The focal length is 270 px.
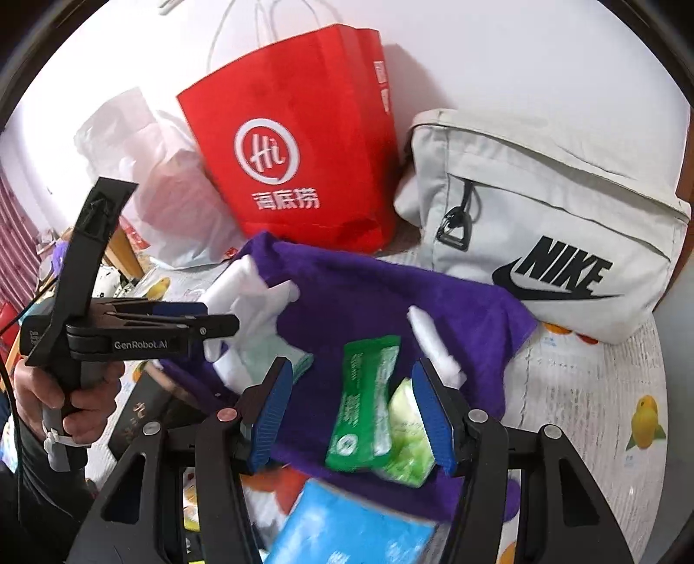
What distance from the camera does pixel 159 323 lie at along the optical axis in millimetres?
133

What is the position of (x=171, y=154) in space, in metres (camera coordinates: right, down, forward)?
(-0.278, -0.215, 0.296)

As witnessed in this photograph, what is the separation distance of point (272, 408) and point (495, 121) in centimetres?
25.2

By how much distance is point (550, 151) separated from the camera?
15.0 cm

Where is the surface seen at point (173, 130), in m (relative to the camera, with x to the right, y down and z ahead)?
(-0.286, -0.262, 0.293)

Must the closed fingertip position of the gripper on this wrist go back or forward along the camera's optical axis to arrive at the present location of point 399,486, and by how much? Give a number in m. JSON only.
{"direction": "forward", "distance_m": 0.025}

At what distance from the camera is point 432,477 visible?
0.521ft

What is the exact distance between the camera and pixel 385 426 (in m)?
0.178

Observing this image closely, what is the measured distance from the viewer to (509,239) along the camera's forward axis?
0.644 ft

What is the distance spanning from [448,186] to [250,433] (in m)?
0.239

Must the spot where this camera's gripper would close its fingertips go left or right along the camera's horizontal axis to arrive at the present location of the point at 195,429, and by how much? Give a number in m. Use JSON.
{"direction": "left", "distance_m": 0.054}

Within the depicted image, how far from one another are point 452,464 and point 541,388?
0.651 feet

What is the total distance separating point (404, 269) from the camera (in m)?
0.269

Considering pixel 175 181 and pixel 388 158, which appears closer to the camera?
pixel 388 158

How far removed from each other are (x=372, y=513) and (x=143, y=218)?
423 mm

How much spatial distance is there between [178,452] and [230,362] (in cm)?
19.7

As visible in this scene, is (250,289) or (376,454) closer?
(376,454)

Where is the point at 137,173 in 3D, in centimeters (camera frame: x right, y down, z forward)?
(-29.2, -16.5, 24.6)

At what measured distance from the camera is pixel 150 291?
401mm

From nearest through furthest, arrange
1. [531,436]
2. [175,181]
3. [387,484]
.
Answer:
[531,436], [387,484], [175,181]

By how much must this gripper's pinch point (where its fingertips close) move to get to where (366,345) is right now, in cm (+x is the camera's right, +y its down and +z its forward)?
(1.2, 1.0, 11.8)

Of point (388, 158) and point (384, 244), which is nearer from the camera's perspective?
point (388, 158)

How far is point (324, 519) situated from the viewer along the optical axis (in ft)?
0.392

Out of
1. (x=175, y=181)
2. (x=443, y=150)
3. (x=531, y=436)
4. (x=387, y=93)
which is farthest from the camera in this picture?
(x=175, y=181)

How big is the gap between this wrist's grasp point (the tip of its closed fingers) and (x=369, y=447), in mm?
86

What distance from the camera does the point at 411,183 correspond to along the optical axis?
26.7cm

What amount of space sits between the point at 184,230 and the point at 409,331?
34.5 cm
